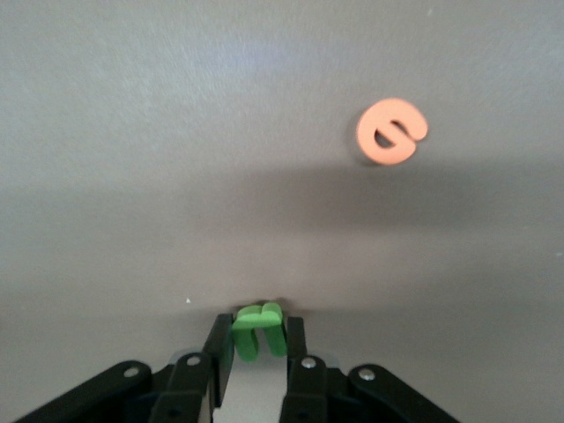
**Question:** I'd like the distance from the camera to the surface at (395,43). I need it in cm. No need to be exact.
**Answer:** 14 cm.

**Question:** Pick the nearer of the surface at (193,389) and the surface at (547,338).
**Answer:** The surface at (193,389).

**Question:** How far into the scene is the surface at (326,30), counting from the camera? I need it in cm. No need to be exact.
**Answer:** 14 cm.

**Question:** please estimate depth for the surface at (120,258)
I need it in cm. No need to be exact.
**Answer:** 16 cm.

